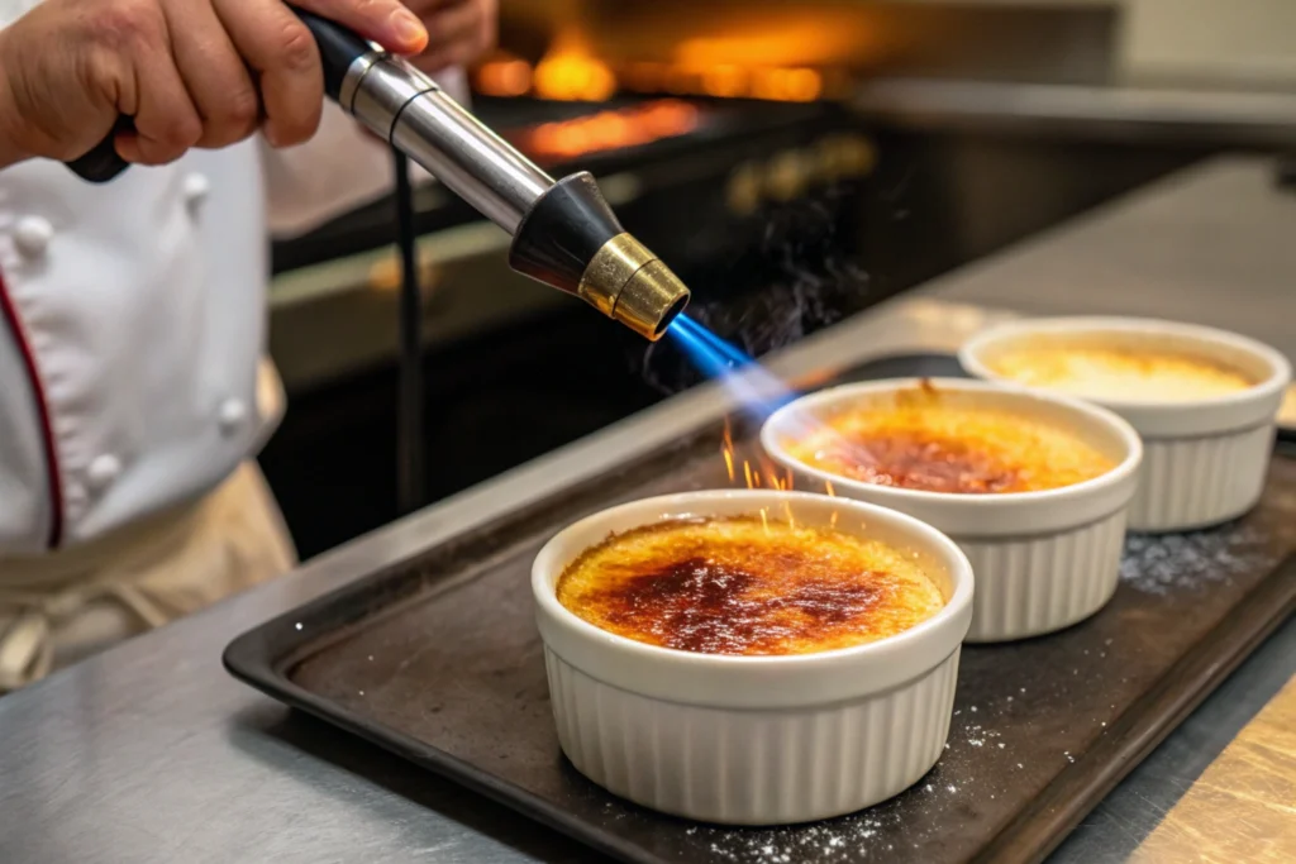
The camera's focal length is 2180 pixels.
Give me the width of the torch nozzle, please. Reply in plain English.
It measures about 18 millimetres.
From this photo, how wide is the white ramekin at (753, 701)? Reply in plain English.
Roughly 90 millimetres.
Estimate the physical length of the ramekin rim at (767, 660) from the picture. Reply in plain English.
100 millimetres, roughly.
